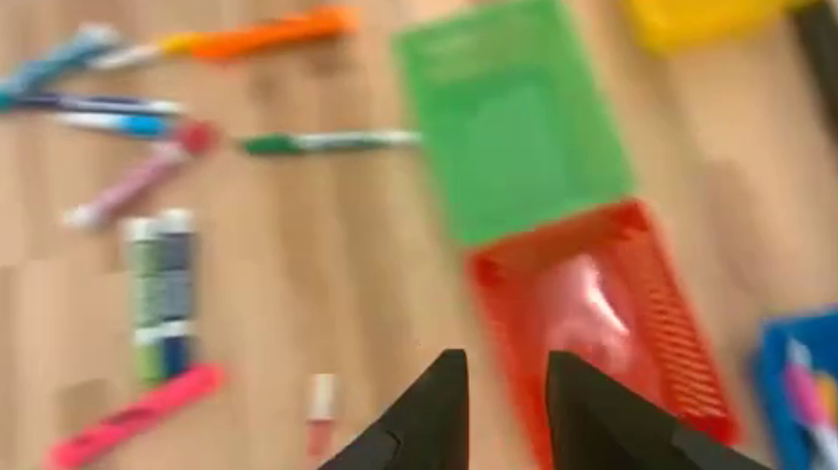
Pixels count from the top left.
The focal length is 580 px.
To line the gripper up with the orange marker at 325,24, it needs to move 10.7 centimetres left.
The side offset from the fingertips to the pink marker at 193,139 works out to 20.4 centimetres left.
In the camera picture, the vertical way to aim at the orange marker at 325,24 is up.
